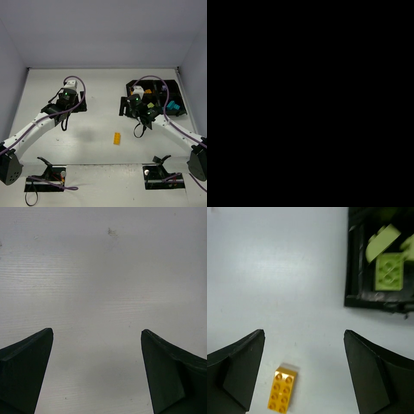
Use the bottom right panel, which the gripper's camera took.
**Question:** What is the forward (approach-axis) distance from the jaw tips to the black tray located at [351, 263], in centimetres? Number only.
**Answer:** 10.9

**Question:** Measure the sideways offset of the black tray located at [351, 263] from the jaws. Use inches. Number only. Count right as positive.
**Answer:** 2.4

